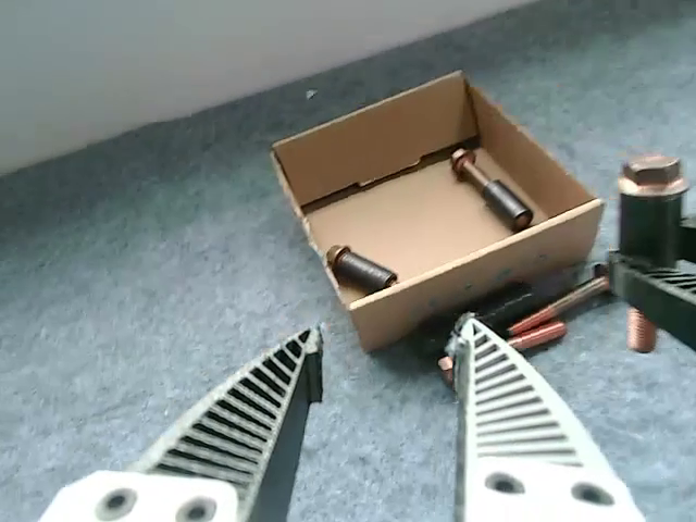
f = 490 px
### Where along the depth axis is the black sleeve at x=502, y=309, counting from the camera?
10.8 inches

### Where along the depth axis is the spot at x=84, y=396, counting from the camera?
12.1 inches

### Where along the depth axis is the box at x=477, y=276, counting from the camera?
10.6 inches

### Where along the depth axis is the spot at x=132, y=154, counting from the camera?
18.0 inches

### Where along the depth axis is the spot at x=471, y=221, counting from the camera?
13.1 inches

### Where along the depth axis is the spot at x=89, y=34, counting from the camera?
16.1 inches

